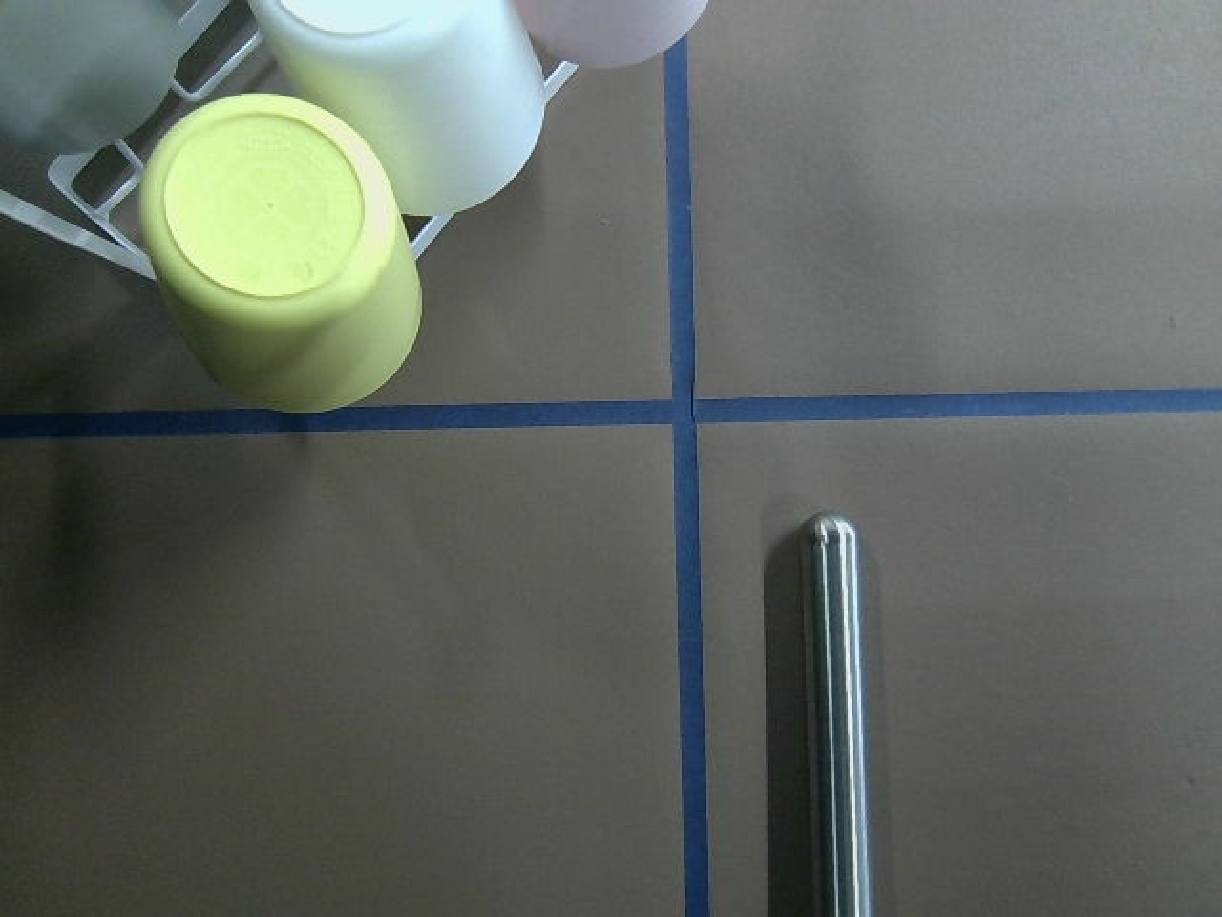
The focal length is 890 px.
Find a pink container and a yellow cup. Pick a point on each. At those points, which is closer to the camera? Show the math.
Pink container: pixel (592, 33), depth: about 27.2 cm
Yellow cup: pixel (270, 211), depth: about 20.6 cm
Depths: 20.6 < 27.2
Closer: yellow cup
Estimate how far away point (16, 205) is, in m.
0.261
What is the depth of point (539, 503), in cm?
36.2
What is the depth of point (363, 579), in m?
0.359
